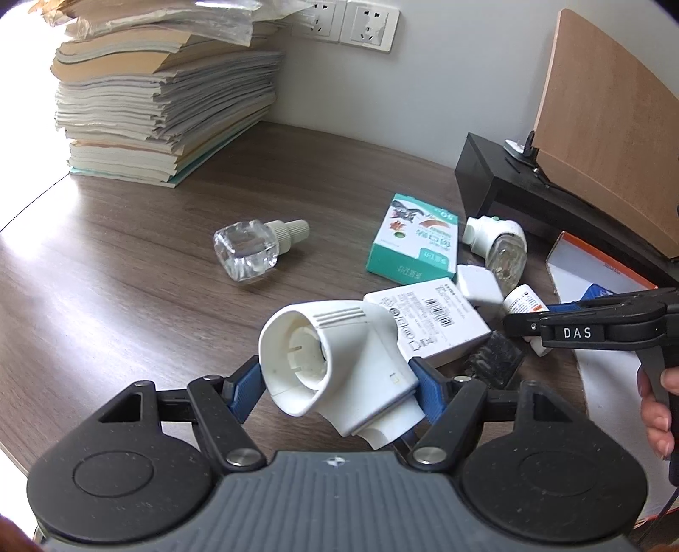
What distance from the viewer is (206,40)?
236 millimetres

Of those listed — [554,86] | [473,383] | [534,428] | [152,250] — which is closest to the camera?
[534,428]

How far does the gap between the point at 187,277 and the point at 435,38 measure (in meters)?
0.49

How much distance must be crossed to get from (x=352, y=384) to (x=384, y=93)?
1.631ft

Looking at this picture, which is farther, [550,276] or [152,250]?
[550,276]

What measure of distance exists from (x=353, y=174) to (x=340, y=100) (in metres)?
0.19

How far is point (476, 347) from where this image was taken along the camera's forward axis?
0.694 ft

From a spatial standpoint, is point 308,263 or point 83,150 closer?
point 308,263

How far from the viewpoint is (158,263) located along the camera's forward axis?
229 millimetres

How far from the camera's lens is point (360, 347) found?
11.5cm

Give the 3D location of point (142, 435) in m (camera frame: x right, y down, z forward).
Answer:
(-0.047, 0.035, 0.060)

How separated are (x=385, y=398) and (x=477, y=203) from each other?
310 millimetres

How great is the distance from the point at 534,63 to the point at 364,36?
0.933ft

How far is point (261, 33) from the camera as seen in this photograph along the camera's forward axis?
35.6 cm

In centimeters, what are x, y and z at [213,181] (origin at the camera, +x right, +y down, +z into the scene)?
(-14.3, -12.5, 33.0)

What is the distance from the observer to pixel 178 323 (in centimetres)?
19.6

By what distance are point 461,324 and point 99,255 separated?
0.994 feet

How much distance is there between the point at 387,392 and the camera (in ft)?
0.36

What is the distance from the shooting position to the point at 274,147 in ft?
1.38

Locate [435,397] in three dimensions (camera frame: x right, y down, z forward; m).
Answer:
(0.035, 0.039, 0.107)

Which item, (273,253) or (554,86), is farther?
(554,86)

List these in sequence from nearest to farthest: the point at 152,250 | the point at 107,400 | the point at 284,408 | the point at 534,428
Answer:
the point at 534,428 → the point at 284,408 → the point at 107,400 → the point at 152,250

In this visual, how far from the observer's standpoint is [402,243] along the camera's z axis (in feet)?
0.82
